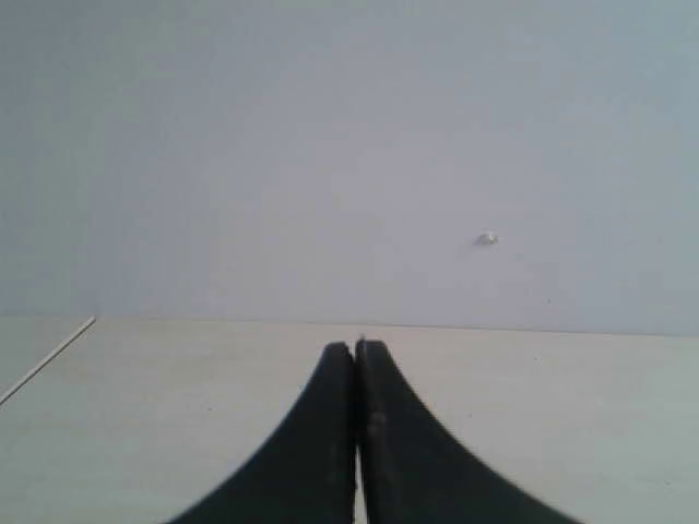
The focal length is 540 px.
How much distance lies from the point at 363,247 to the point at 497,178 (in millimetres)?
181

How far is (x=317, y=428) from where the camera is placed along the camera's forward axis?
82 mm

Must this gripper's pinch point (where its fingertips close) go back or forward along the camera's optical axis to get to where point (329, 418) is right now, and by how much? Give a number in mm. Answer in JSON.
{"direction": "back", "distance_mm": 35}

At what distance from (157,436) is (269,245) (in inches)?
10.25

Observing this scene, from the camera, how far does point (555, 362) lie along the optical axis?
24.94 inches

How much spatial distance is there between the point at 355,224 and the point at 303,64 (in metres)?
0.195

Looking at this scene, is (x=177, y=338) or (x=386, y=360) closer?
(x=386, y=360)

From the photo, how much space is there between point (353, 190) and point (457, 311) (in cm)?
21.4

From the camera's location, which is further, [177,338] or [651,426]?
[177,338]

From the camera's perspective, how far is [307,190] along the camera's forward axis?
645 mm

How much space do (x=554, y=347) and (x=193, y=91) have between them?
527mm

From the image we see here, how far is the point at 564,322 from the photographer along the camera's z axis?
0.702 metres

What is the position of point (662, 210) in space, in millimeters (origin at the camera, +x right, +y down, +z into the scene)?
(370, -32, 637)

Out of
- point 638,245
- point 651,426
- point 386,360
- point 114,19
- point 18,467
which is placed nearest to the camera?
point 386,360

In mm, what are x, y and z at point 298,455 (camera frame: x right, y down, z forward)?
(-7, 30, 74)

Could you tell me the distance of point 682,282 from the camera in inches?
26.46

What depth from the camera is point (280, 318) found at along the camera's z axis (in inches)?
28.23

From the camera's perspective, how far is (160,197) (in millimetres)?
656

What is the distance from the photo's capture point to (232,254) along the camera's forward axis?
2.241 feet

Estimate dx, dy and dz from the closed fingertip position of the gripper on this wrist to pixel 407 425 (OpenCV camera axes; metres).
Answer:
(0.007, -0.004, -0.038)

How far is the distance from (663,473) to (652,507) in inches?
1.99

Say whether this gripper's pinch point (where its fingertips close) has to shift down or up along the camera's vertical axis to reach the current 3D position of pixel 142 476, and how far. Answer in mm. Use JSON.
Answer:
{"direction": "down", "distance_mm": 164}

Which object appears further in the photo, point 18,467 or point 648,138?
point 648,138

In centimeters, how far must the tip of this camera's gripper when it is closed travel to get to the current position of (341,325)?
60.6

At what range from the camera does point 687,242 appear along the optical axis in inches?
25.66

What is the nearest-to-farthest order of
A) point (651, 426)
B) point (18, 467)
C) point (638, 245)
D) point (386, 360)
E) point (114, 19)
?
point (386, 360) < point (18, 467) < point (651, 426) < point (114, 19) < point (638, 245)

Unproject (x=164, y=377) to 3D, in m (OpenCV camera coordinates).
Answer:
(-0.200, 0.153, 0.591)
